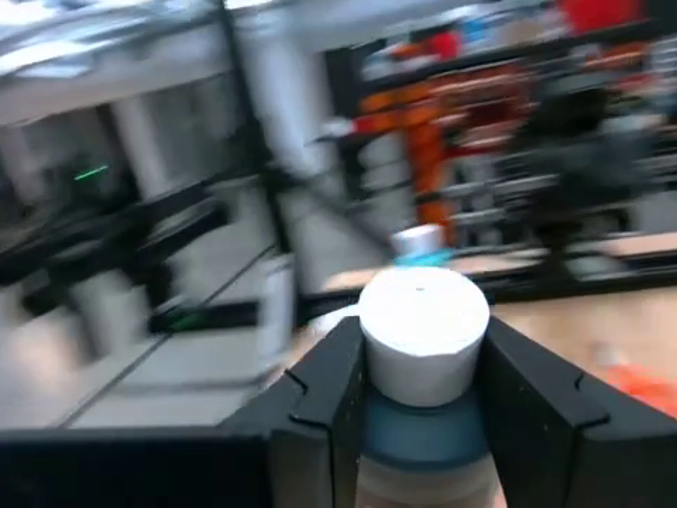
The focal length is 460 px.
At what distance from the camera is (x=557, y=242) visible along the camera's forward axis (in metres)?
0.573

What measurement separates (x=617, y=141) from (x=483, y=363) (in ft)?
1.253

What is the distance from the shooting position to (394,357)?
0.290 ft

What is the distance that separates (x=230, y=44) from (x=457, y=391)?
1.863 feet

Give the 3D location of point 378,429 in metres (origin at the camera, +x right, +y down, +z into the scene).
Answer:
(0.008, 0.036, 0.092)

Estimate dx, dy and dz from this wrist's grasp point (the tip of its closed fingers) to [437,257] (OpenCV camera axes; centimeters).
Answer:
(7.7, -1.6, 32.4)

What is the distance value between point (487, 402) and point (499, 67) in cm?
217.0

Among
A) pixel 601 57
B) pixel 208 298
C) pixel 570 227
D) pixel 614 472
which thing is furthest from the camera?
pixel 601 57

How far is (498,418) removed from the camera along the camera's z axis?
82 millimetres

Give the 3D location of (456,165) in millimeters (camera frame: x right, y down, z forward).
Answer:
(607, -452, 2294)

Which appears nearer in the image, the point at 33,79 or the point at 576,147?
the point at 576,147

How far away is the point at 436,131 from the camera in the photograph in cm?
233.1

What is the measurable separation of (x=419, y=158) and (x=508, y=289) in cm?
202.3

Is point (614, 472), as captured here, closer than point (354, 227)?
Yes

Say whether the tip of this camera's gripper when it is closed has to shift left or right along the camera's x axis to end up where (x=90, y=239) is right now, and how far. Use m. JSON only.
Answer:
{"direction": "left", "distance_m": 0.333}

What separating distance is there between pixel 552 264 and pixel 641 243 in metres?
0.183

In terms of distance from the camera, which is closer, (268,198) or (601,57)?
(268,198)

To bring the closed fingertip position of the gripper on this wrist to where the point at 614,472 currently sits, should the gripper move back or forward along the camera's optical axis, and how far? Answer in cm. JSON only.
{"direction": "back", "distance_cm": 5.9}

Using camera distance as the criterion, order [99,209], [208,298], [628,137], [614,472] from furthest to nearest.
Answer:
[208,298], [99,209], [628,137], [614,472]

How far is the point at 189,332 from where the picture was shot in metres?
0.733

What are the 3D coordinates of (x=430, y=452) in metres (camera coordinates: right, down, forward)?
(0.019, 0.040, 0.090)

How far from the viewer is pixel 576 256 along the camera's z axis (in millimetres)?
580

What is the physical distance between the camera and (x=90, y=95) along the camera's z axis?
4374 millimetres

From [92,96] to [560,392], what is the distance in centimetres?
511.6

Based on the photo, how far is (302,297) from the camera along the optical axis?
66.6cm

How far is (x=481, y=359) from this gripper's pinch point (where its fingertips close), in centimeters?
2.0

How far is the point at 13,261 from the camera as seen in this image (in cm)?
61.0
